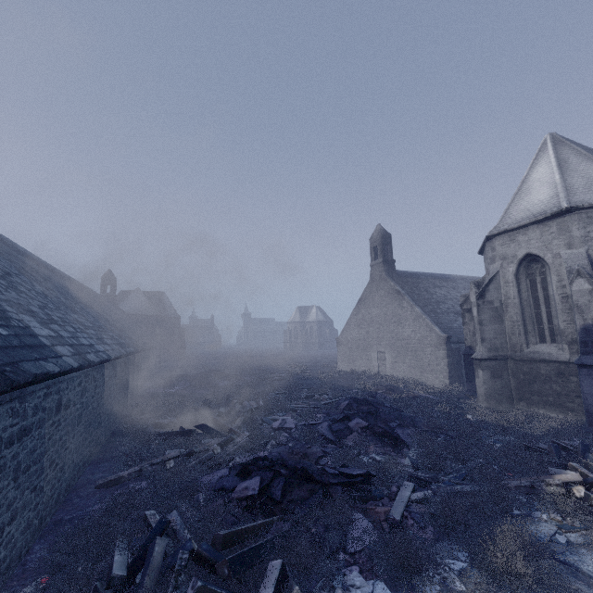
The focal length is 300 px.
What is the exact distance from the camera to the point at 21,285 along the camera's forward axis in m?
8.77

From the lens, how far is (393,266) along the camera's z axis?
2544cm

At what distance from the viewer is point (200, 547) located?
12.9 feet

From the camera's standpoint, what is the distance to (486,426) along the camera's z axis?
379 inches

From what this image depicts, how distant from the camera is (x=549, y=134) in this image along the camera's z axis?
13.4 meters

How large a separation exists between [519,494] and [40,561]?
322 inches

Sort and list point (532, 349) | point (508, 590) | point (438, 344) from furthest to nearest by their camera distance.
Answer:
point (438, 344) → point (532, 349) → point (508, 590)

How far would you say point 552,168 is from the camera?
12.3 meters

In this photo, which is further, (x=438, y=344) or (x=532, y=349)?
(x=438, y=344)

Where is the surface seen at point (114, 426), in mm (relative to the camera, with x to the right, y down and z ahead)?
(-7153, 5114, 11648)

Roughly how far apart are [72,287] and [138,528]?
22946 millimetres

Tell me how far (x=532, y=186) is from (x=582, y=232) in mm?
3387

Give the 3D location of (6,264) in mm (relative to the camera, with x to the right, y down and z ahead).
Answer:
(-9414, -1036, 9609)

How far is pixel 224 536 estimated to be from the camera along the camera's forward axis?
415cm

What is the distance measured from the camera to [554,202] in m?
11.2

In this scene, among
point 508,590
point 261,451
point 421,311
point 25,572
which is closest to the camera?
point 508,590

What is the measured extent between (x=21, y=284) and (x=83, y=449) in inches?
206

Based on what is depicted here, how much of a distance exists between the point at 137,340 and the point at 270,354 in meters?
44.0

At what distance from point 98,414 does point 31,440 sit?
4.85m

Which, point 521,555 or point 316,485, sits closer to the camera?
point 521,555

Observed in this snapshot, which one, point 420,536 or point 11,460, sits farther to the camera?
point 420,536

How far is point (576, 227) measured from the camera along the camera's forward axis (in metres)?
10.4

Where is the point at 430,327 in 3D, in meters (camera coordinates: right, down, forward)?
(8.90, 2.06, 19.72)
